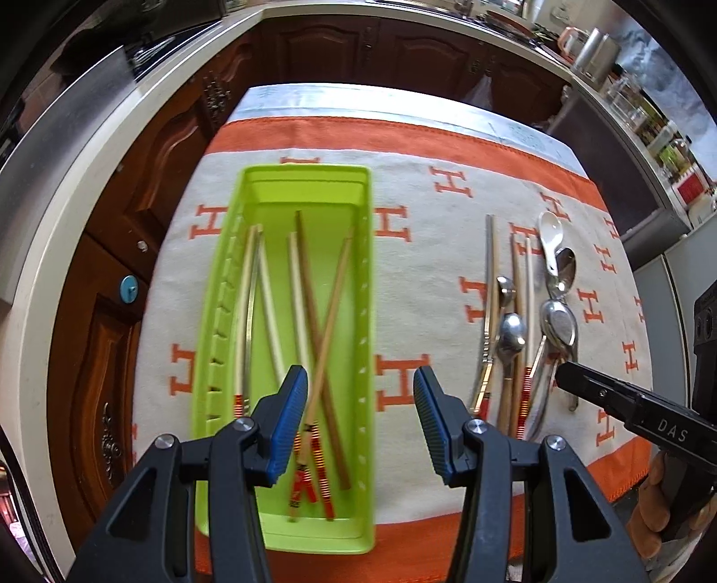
I'd like the distance from the camera to the surface at (337, 170). I need it in millimeters.
Answer:
226mm.
Which lies at a shorter distance from the camera: the surface at (401, 310) or the surface at (267, 144)?
Answer:
The surface at (401, 310) is closest.
How far back is the surface at (247, 338) relative to the surface at (421, 389), as seen by the camera? I need it in millimeters.
Answer:
The surface at (247, 338) is farther by 103mm.
Tell me the distance between the camera and the surface at (445, 353). I need it in millimeters.
Answer:
I'd say 223mm.
Are the camera and the surface at (447, 273) more than 410mm apart?
Answer:
No
